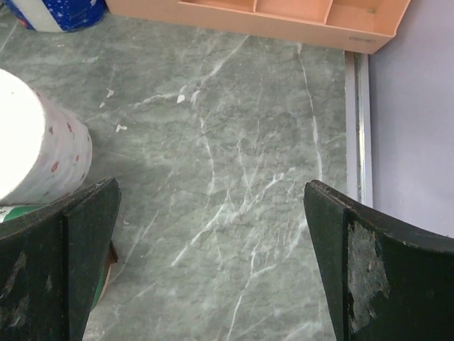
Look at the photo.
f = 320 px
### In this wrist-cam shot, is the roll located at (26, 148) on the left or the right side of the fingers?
left

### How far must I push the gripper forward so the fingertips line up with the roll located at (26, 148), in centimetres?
5.4cm

